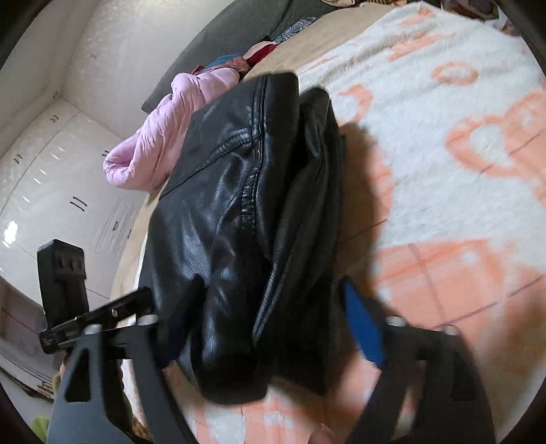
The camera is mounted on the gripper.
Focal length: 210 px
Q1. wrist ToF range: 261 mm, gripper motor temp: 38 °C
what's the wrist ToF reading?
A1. 261 mm

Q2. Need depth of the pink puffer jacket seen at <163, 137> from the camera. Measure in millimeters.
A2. 847

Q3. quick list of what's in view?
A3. A shiny black garment, a puffy pink item, a patterned orange and white sheet, white cabinet doors, other clothes in the back, and black gripper hardware.

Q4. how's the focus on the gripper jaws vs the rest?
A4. Jaws are blurry, middle of the scene is sharper.

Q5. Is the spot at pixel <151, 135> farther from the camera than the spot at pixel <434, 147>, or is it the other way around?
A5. spot at pixel <151, 135>

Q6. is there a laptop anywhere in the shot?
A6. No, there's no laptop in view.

